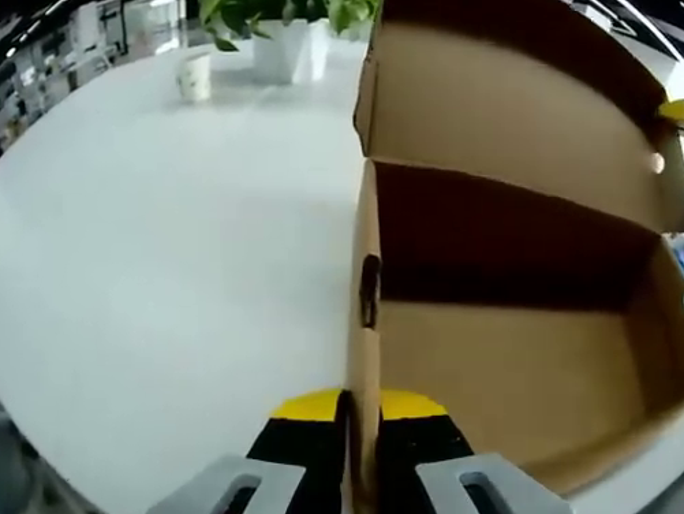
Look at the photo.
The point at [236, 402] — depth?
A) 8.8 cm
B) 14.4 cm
B)
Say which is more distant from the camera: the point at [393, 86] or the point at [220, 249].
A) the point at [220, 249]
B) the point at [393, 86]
A)
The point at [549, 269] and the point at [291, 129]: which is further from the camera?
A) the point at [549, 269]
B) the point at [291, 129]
B)
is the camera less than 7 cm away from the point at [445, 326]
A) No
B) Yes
A)
